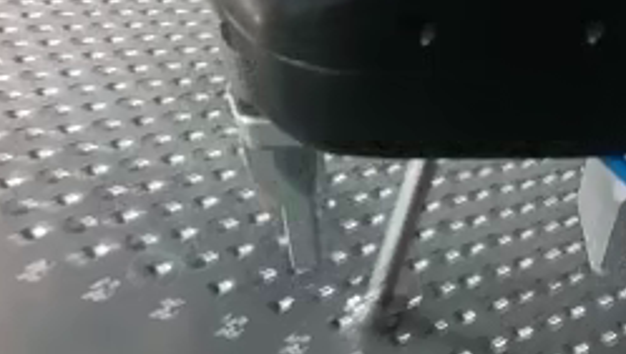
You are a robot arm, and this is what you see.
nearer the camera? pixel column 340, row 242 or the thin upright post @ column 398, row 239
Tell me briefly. The thin upright post @ column 398, row 239 is nearer.
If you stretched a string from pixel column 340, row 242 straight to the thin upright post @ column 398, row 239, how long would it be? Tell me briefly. Estimated: 4.9 cm.
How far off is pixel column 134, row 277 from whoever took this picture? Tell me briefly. It's 24.0 cm away.
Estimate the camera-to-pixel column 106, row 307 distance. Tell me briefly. I'd estimate 22.8 cm.
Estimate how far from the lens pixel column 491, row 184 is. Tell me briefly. Its depth is about 32.8 cm.
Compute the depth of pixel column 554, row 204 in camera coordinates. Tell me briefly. Its depth is about 32.5 cm.
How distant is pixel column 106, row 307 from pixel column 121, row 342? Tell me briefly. They're about 1.5 cm apart.
